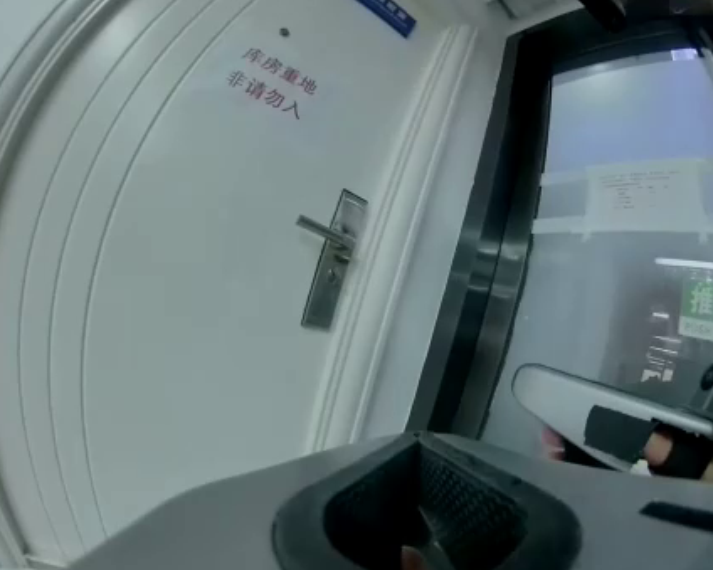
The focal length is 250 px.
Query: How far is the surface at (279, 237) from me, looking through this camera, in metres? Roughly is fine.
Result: about 0.53 metres
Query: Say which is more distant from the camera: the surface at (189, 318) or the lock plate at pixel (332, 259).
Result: the lock plate at pixel (332, 259)
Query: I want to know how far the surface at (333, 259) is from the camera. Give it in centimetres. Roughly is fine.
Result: about 58 centimetres
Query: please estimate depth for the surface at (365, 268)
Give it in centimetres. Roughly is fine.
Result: about 59 centimetres
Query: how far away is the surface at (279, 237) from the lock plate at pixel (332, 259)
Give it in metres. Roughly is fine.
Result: about 0.12 metres
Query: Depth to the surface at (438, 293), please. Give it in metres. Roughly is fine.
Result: about 0.70 metres
